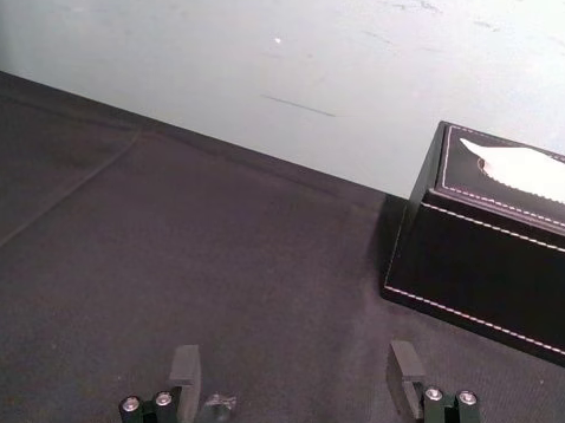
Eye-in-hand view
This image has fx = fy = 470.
is point (519, 305) further away than 80 cm from cam
(Y/N)
Answer: N
What's the camera's distance to point (292, 239)?
Answer: Approx. 38.0 cm
As seen in the photo, which lies farther from the camera: point (352, 286) or point (424, 208)?
Answer: Point (352, 286)
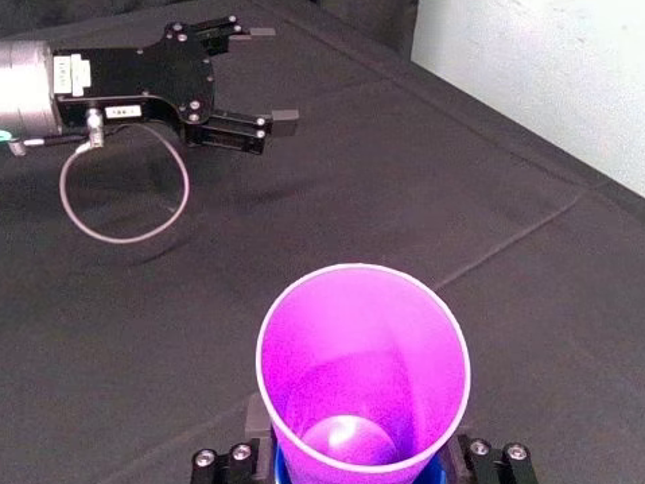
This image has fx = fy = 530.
is point (325, 320) further away than 30 cm from cam
(Y/N)
Answer: N
What's the camera's distance to point (50, 248)?
Answer: Approx. 39.9 cm
As seen in the photo, which lies farther from the camera: point (463, 239) or point (225, 397)?
Answer: Point (463, 239)
